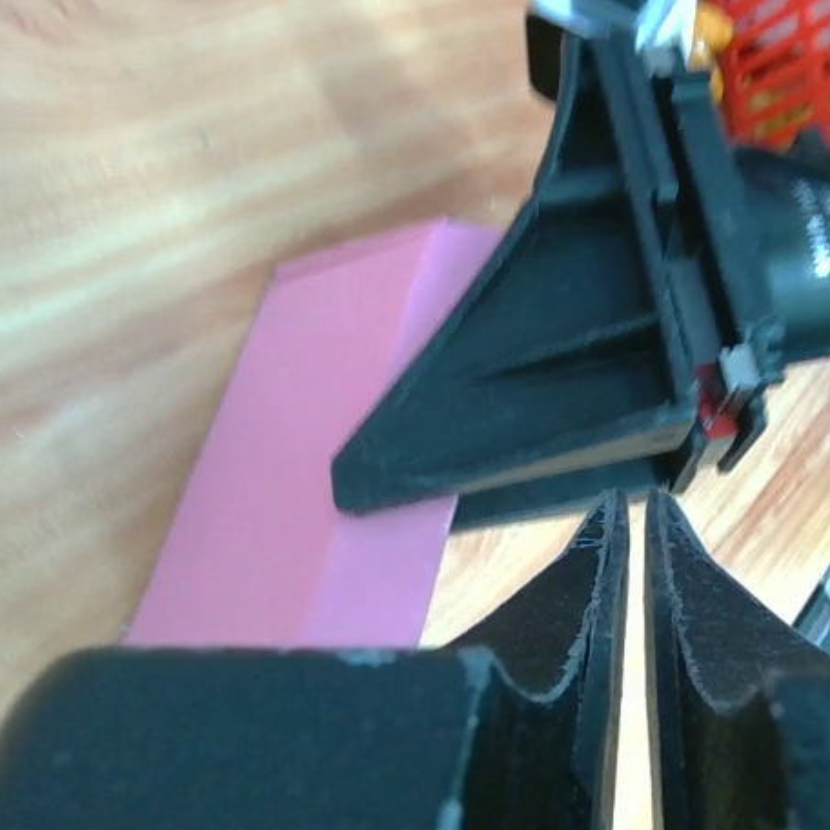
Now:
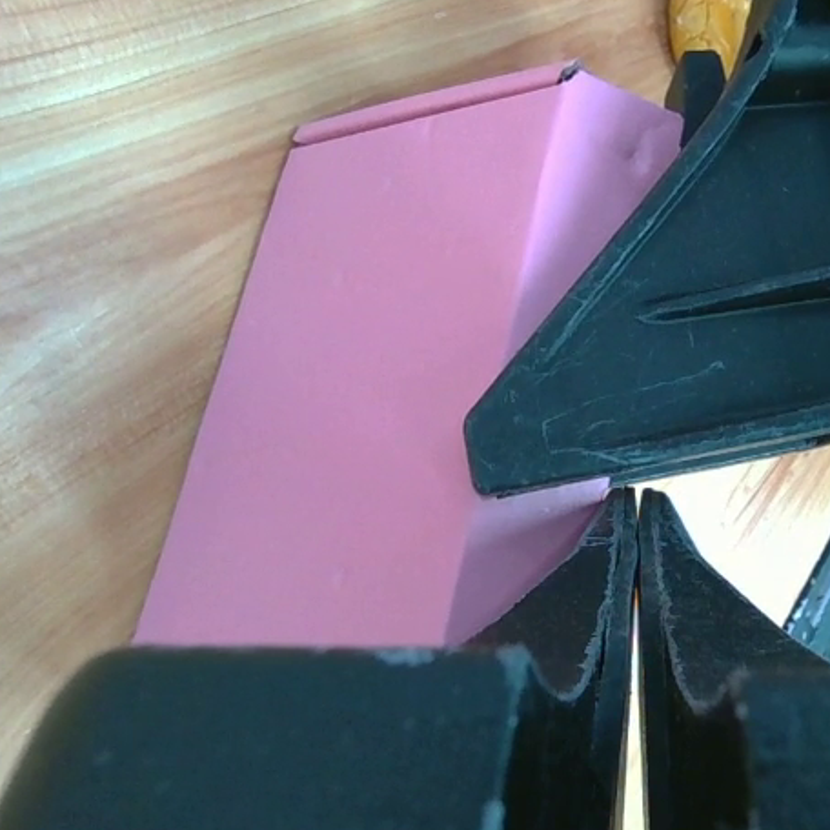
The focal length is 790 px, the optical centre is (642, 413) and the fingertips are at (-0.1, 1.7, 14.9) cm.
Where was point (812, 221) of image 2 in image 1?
[588, 308]
